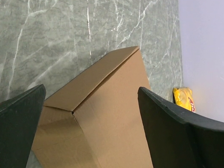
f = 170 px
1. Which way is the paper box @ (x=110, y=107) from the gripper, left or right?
Right for the paper box @ (x=110, y=107).
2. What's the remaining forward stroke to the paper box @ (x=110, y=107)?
0.8 in from the fingertips.
